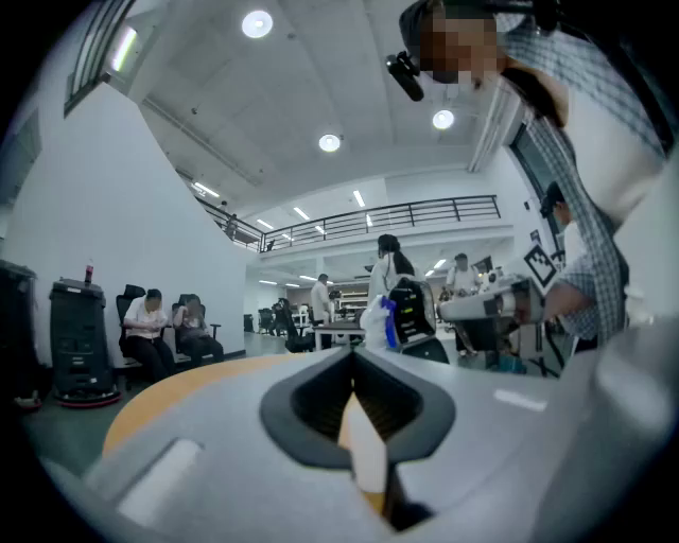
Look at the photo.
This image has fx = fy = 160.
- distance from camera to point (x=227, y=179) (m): 3.54
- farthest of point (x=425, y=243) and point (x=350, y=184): point (x=350, y=184)
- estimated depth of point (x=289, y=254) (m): 3.71
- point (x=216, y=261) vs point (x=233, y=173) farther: point (x=233, y=173)
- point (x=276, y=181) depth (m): 3.95
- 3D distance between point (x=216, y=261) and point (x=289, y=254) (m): 1.79
